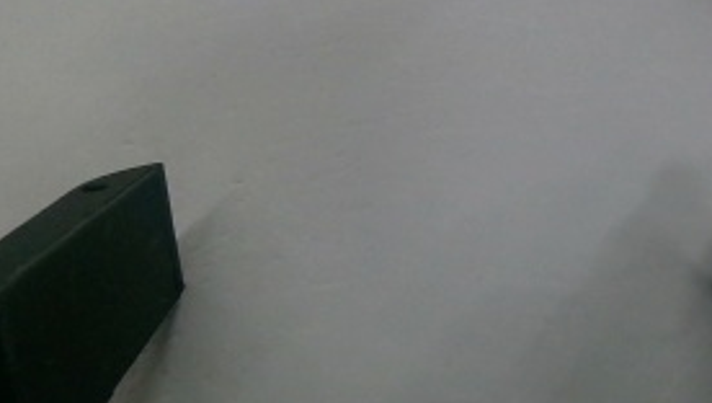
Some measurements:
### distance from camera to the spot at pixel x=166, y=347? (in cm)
It's about 9.5 centimeters away.

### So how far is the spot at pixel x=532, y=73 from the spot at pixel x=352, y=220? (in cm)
Looks like 4.9 centimeters.

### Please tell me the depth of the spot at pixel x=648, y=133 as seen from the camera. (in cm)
Maybe 10.5 centimeters.

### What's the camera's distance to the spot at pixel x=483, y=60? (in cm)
About 11.5 centimeters from the camera.

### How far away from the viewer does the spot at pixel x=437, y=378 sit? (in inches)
Estimated at 3.5 inches.

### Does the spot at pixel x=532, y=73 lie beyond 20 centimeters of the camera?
no

